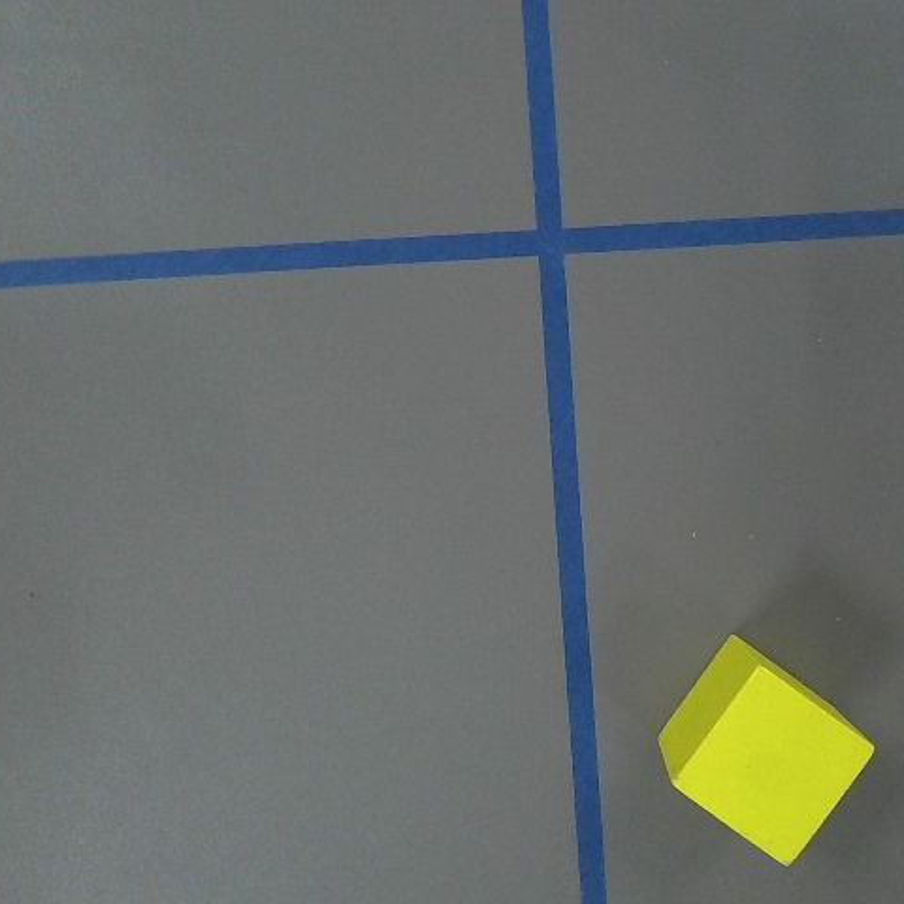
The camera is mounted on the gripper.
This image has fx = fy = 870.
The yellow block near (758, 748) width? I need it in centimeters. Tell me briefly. The physical width of the yellow block near (758, 748) comes out to 6.5 cm.
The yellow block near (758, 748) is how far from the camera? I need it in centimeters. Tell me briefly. The yellow block near (758, 748) lies at roughly 28.9 cm from the camera.
